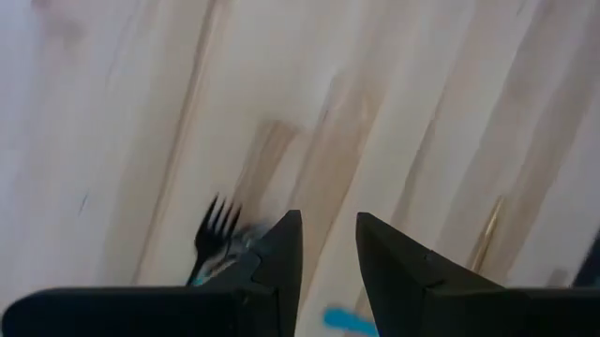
What's the left-right and up-down distance between where the gripper is pointing and the fork @ (216, 233) in meters? Roughly is fine. -> left: 0.08; down: 0.08
Moving forward 0.06 m along where it's aimed, does the hand stay short of the fork @ (216, 233)? (yes/no) -> Yes.
